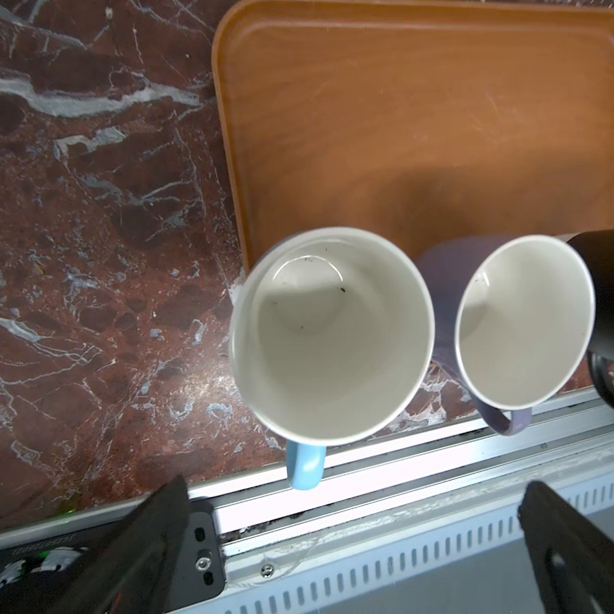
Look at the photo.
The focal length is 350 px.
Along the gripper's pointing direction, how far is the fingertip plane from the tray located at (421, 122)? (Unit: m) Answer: 0.199 m
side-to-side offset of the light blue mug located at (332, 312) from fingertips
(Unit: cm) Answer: 1.2 cm to the left
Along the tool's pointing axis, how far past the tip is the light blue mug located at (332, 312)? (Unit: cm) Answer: 15.1 cm
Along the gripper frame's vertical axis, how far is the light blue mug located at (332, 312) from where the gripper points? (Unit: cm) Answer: 2.3 cm down
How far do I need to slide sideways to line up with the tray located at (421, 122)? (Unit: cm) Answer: 5.0 cm to the right
